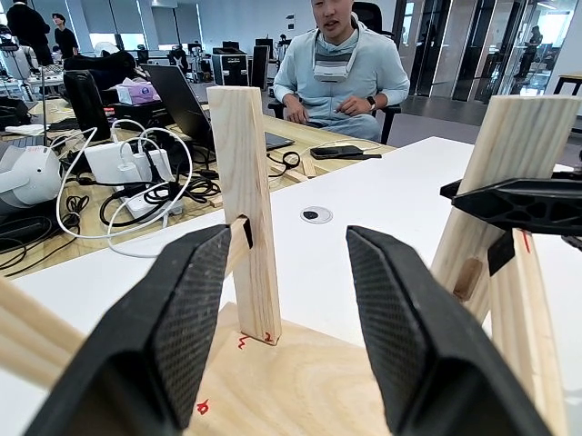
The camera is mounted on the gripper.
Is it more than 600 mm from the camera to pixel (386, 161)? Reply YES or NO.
YES
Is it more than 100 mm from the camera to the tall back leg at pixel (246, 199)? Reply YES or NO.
YES
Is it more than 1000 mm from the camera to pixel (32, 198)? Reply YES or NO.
NO
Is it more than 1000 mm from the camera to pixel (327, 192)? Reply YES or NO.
NO
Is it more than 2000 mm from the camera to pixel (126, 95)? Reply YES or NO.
NO
